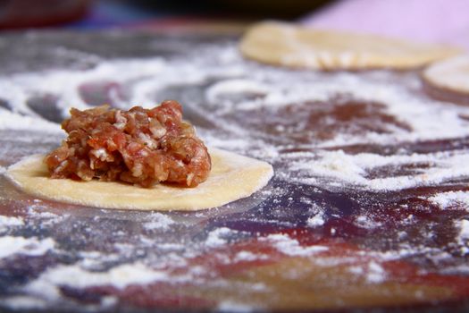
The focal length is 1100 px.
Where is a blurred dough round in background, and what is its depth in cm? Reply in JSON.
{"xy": [335, 48], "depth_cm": 52.6}
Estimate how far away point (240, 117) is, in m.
0.424
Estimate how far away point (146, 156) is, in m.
0.328
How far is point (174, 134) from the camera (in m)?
0.341
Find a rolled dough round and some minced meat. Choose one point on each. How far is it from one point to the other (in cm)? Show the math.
Rolled dough round: at (158, 197), depth ~ 32.4 cm
Minced meat: at (130, 147), depth ~ 32.9 cm
Offset across the image ~ 1.7 cm
Depth offset = 32.9 - 32.4 = 0.5 cm
Distance = sqrt(offset across the image**2 + depth offset**2) = sqrt(1.7**2 + 0.5**2) = 1.8 cm
